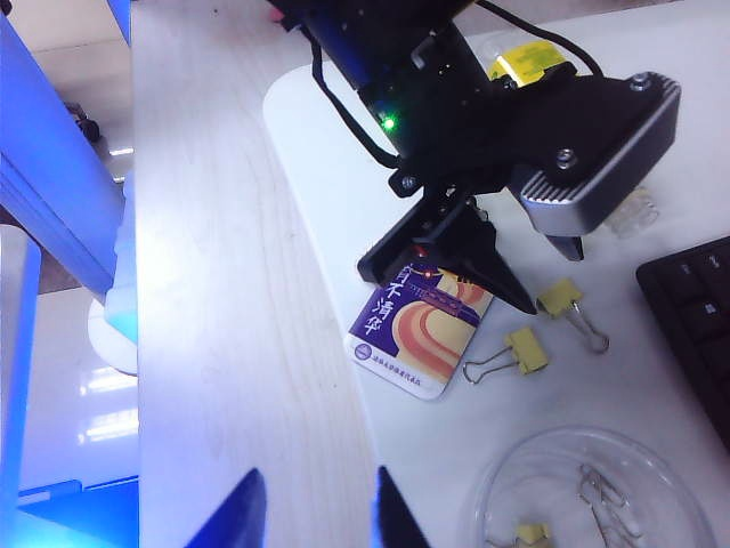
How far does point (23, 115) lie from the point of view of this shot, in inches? Its depth is about 28.3 inches.
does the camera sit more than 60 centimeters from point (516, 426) no
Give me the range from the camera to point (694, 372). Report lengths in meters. Close to 0.304 meters.
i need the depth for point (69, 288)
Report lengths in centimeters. Its depth is about 119.1 centimeters.
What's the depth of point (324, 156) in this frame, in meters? About 0.404 meters.
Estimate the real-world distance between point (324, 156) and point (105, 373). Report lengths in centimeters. It's about 91.1 centimeters.
